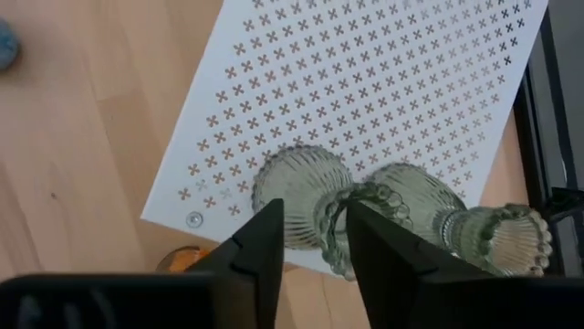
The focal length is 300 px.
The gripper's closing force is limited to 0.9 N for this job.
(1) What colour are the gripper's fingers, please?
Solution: Black.
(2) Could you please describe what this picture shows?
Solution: A dark gripper is over some clear ribbed glass-like items, which are on and beside a white sheet printed with rows of small marks on a wooden surface.
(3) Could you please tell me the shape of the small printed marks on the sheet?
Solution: Small crosses or x-like shapes.
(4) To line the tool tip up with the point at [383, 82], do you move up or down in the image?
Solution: up
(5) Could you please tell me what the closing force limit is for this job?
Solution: The closing force limit is 0.9 N.
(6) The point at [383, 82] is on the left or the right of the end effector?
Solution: right
